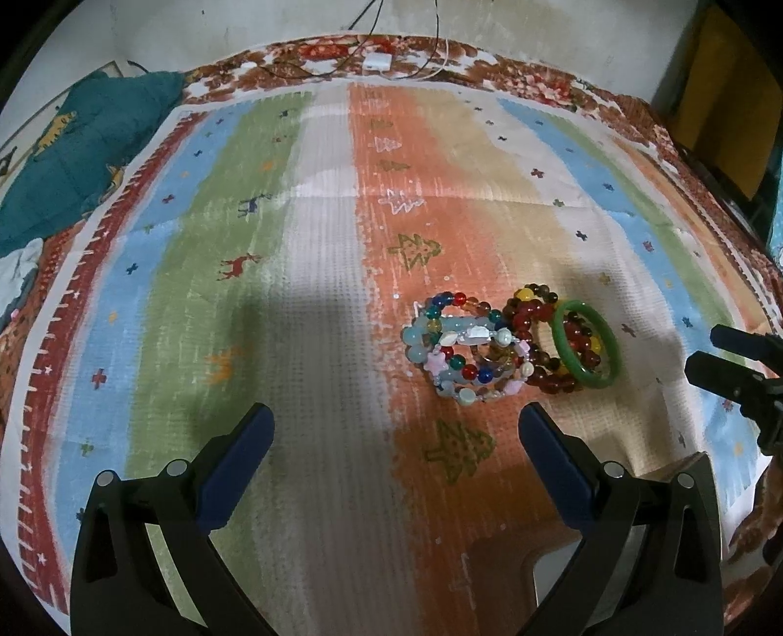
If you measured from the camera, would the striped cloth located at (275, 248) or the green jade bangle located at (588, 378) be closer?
the green jade bangle
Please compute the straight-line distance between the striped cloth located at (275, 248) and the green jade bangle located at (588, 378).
252mm
